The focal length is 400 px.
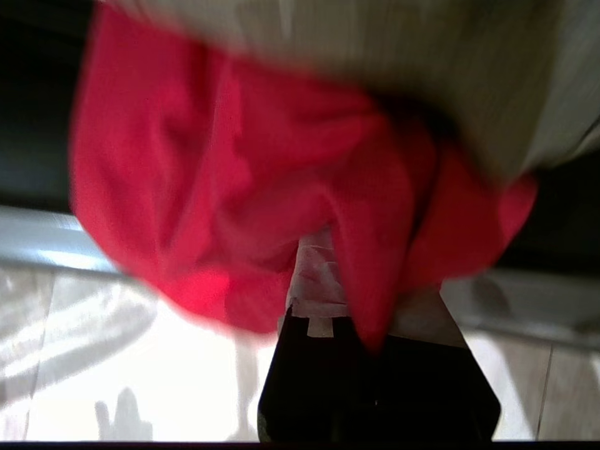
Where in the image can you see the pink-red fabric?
(219,169)

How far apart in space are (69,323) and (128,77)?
0.554 metres

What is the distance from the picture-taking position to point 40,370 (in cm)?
58.6

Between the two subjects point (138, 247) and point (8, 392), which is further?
point (8, 392)

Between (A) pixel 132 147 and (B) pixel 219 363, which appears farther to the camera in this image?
(B) pixel 219 363

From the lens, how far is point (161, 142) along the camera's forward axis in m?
0.132

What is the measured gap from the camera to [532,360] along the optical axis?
0.480 m

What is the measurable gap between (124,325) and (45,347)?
126mm

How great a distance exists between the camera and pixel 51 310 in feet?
1.928

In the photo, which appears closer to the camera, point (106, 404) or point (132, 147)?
point (132, 147)

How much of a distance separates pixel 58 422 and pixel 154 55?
62.8 cm

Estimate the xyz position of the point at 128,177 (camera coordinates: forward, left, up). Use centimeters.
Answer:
(14.0, 5.9, 1.6)

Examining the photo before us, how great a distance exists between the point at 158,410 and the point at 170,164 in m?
0.526

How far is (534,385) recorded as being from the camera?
47.7 centimetres

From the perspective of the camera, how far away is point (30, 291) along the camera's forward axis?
594mm

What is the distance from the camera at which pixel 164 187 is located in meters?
0.133

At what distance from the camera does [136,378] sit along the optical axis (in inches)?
22.10

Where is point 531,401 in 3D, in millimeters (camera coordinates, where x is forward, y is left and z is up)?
(476, -285, -218)
